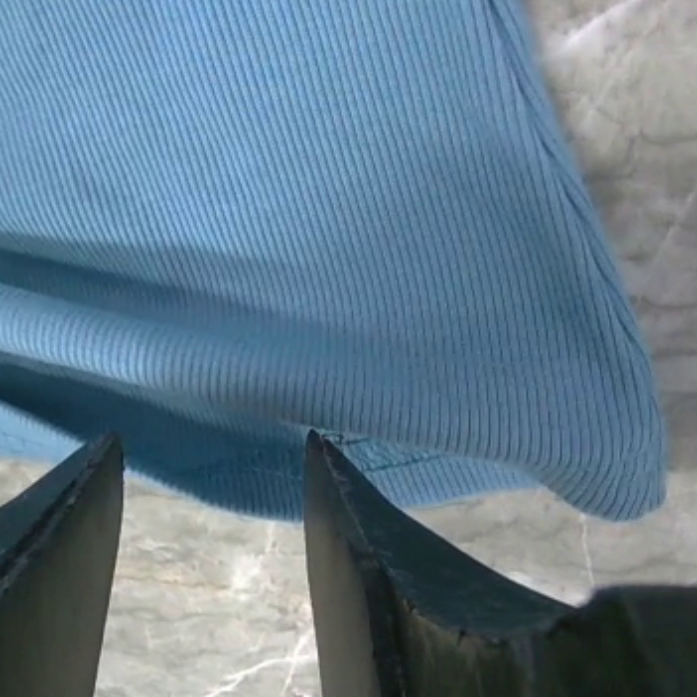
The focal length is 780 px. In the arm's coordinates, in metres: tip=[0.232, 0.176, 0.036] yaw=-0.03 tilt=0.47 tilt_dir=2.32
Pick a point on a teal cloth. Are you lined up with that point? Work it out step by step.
Teal cloth: at (20, 171)
Where the gripper would land: (237, 410)
Gap right in the picture ≈ -0.049 m
Gap up in the picture ≈ 0.044 m
Picture right, in the arm's axes = (cos(yaw), sin(yaw)) = (cos(-0.03), sin(-0.03)) = (1.000, -0.030)
Picture up, in the arm's axes = (-sin(yaw), cos(yaw)) = (0.030, 1.000)
Move = gap right × picture right + gap up × picture up = -0.049 × (1.000, -0.030) + 0.044 × (0.030, 1.000) = (-0.048, 0.045) m
New position = tip + move = (0.232, 0.176) + (-0.048, 0.045) = (0.184, 0.221) m
Distance to move = √((-0.048)² + 0.045²) = 0.066 m
Lined up (within 0.02 m)? 0.066 ≥ 0.02, so no
